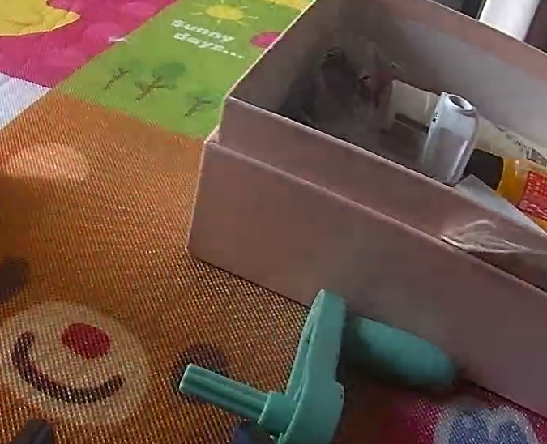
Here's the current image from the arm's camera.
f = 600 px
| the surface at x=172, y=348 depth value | 0.193 m. |
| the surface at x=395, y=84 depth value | 0.318 m. |
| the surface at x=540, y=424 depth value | 0.209 m. |
